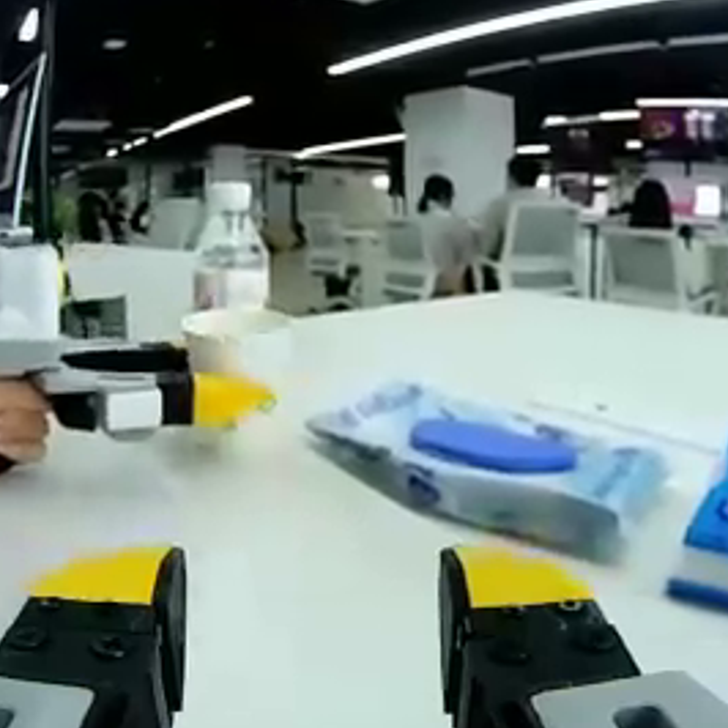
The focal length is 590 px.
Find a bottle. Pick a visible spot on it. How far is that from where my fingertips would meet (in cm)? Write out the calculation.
Where the fingertips would meet: at (346, 534), depth ≈ 12.8 cm
Bottle: at (228, 255), depth ≈ 44.2 cm
Ahead = object depth - fingertip depth = 44.2 - 12.8 = 31.4 cm
Right of the fingertips ≈ -6.4 cm
Down from the fingertips ≈ -8.6 cm
Total distance = √(ahead² + right² + down²) = √(31.4² + (-6.4)² + (-8.6)²) = 33.2 cm
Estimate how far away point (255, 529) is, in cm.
28.8
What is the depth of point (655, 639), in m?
0.169
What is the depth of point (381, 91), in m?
5.143
